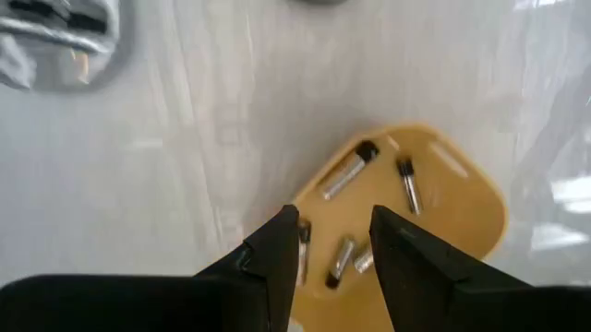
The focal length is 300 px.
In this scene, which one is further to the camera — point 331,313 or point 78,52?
point 331,313

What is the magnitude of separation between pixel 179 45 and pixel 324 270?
19.1 cm

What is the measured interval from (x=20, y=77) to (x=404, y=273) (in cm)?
22.9

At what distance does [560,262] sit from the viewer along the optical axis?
26.5cm

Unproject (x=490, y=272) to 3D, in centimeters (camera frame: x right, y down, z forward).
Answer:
(3.9, 2.1, 6.1)

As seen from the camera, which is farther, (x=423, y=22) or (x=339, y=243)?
(x=339, y=243)

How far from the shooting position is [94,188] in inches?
8.19

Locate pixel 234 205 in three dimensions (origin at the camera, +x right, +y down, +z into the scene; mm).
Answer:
(-47, 26, 221)

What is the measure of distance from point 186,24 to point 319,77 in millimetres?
90

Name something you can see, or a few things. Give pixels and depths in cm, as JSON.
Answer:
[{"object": "yellow tray", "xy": [462, 199], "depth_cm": 19.8}]

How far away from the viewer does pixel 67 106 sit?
0.627ft

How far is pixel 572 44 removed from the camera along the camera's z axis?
20.9 centimetres

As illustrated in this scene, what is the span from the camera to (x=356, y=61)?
0.199 m

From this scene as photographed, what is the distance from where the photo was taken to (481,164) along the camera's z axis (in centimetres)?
23.0

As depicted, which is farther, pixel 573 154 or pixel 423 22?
pixel 573 154

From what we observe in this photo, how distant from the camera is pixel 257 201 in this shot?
0.221m

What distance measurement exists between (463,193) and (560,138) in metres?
0.110

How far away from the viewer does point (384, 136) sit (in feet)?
0.671
